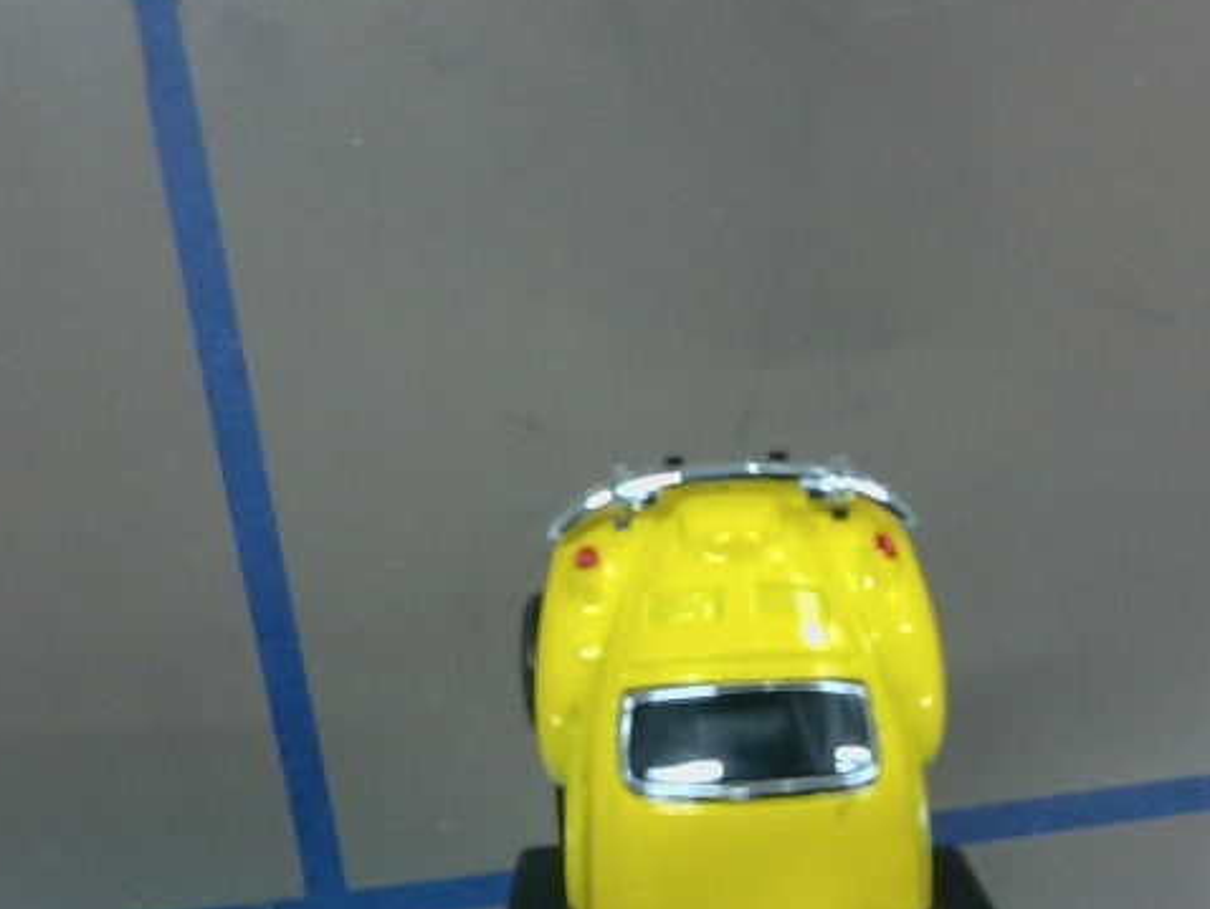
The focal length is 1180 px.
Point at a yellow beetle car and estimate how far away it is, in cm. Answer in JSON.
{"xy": [735, 644], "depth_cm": 11.8}
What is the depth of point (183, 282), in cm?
25.6
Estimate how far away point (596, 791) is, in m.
0.117
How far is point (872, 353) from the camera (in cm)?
26.5
